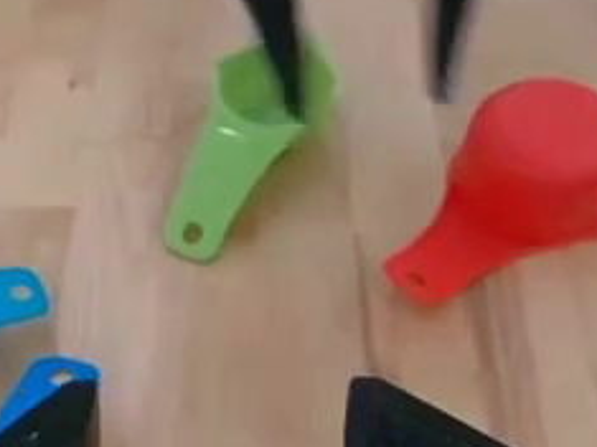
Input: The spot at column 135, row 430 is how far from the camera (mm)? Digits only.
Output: 342
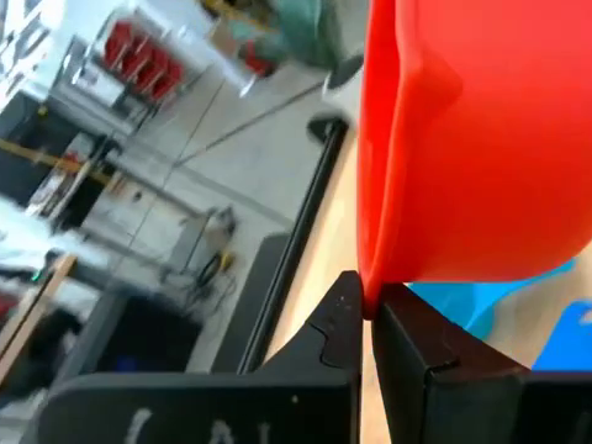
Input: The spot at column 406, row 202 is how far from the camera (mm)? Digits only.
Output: 79
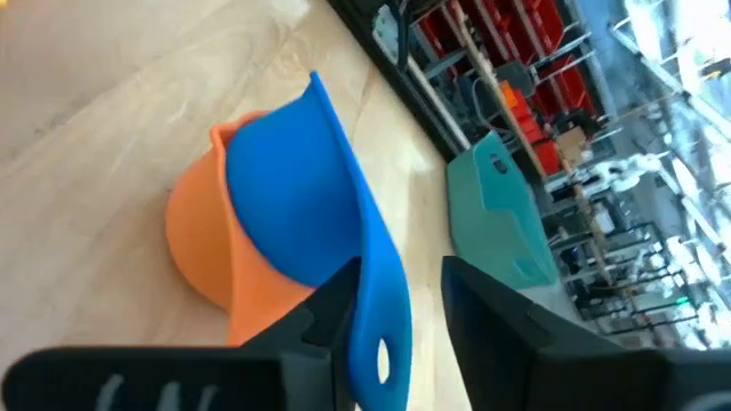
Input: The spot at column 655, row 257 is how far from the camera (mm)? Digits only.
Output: 4027
